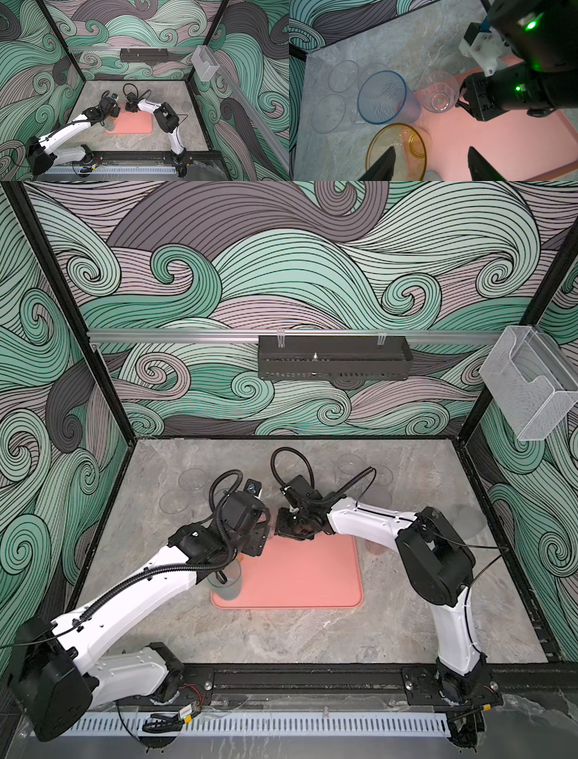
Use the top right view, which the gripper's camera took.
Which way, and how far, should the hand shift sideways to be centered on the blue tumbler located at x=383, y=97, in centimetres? Left 10.0 cm
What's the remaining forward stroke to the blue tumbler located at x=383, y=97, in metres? 0.119 m
